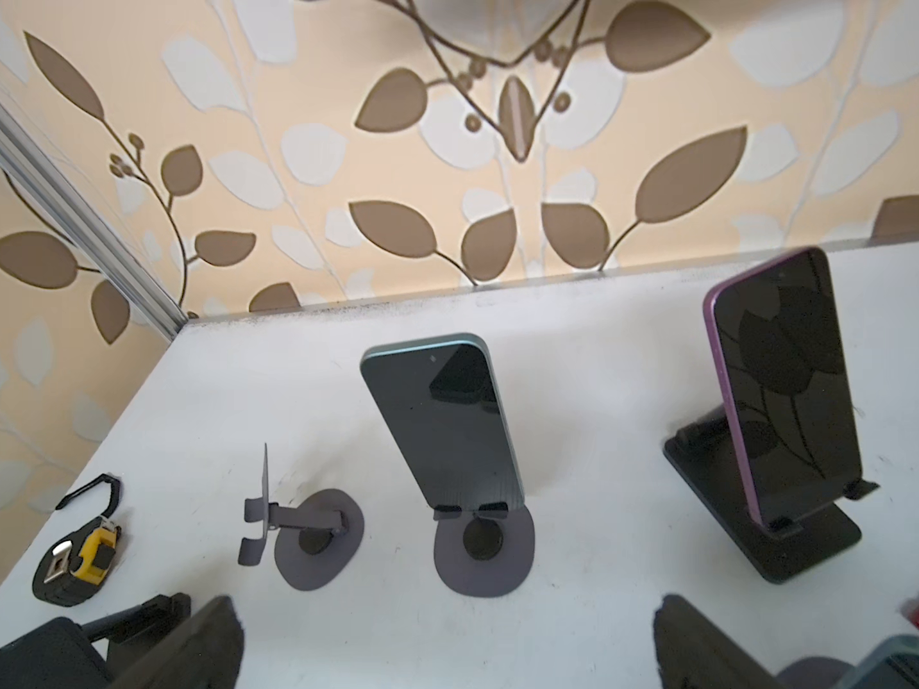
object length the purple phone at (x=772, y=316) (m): 0.147
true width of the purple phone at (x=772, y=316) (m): 0.076
